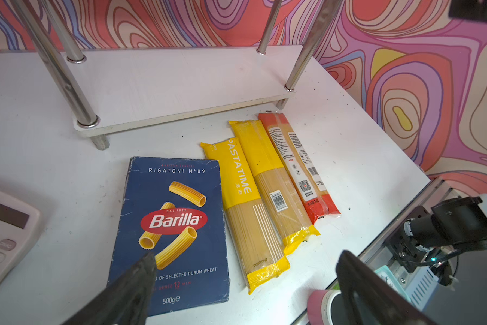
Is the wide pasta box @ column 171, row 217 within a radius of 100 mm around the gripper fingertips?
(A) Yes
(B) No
B

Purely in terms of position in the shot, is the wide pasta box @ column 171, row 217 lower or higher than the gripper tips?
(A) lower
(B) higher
B

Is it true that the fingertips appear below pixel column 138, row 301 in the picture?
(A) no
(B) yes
A

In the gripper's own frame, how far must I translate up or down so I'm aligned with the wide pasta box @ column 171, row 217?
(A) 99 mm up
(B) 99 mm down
B

